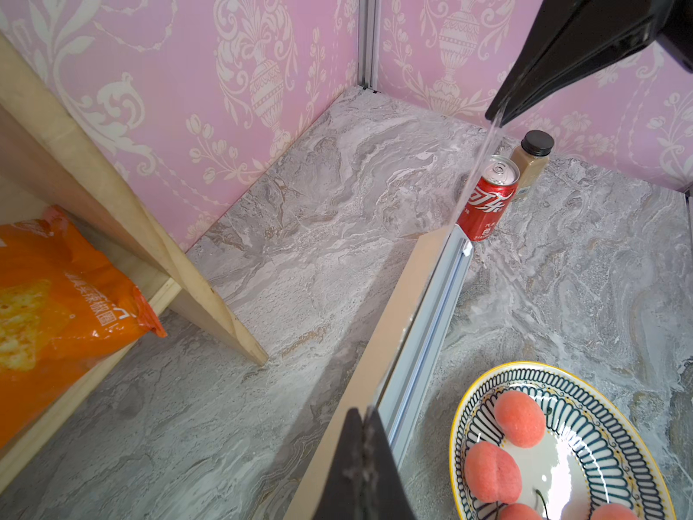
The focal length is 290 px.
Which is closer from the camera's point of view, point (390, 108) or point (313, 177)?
point (313, 177)

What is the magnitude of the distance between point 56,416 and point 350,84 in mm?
751

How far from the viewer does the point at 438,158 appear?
0.561m

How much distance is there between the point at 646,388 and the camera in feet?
1.114

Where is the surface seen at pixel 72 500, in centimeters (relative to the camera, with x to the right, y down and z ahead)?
(-27.6, 22.8, 31.6)

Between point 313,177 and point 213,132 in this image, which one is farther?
point 313,177

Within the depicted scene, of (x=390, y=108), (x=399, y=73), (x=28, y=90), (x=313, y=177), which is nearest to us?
(x=28, y=90)

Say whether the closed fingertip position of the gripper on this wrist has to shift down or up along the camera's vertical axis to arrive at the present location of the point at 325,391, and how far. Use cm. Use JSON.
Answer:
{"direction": "down", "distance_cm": 9.9}

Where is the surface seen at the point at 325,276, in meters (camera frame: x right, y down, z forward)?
(-0.031, 0.022, 0.438)

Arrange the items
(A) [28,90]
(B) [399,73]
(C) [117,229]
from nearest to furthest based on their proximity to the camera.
(A) [28,90], (C) [117,229], (B) [399,73]

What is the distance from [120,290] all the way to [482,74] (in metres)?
0.722

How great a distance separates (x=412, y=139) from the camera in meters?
0.594

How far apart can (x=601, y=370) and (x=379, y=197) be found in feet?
1.278

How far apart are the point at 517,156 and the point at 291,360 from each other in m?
0.439

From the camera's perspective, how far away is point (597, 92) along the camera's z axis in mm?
521

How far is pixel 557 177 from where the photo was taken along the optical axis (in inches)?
20.77

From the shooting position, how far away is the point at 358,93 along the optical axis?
2.234 feet

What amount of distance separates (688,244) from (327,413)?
62.0 cm

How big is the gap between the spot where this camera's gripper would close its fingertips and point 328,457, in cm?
22.0

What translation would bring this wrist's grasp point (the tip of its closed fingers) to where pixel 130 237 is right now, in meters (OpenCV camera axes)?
(-0.119, -0.060, 0.065)

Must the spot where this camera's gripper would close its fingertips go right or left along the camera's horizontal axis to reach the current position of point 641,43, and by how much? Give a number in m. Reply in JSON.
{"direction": "right", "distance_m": 0.140}

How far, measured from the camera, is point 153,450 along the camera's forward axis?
33.4cm

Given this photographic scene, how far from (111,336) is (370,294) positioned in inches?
12.23

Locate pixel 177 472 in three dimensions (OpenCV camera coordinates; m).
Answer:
(-0.177, 0.210, 0.323)

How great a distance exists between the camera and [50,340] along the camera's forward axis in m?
0.134

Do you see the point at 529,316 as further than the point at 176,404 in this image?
Yes

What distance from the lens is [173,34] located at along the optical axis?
0.342 meters
